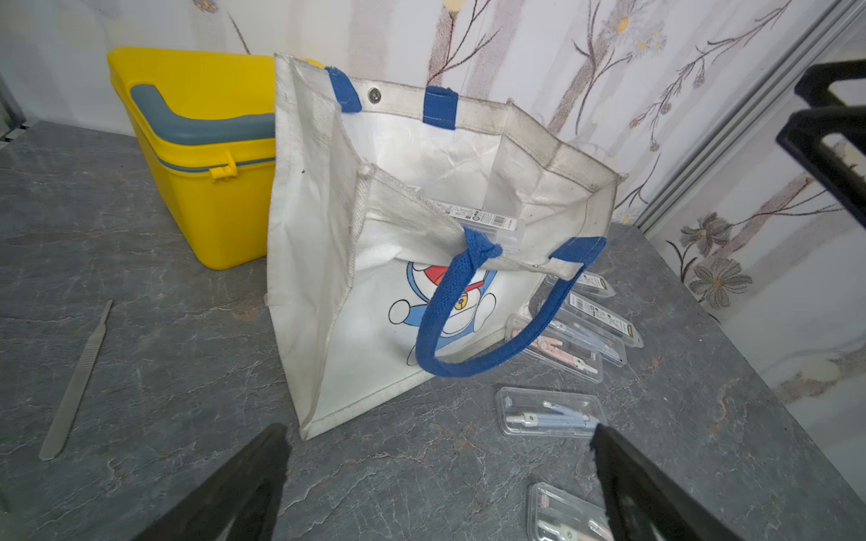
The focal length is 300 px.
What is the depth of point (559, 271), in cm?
24.6
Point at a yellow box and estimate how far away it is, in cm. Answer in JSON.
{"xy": [196, 98], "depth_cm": 25.6}
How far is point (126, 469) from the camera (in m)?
0.213
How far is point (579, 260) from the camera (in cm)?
25.0
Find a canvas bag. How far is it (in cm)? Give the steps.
Location: (395, 290)
Endpoints: (268, 246), (594, 259)
Apparent size = √((594 − 268)² + (259 − 246)²) = 326 px
Real size ≈ 27.8 cm
Depth = focal length × real size ÷ apparent size = 300 × 27.8 ÷ 326 = 25.6 cm
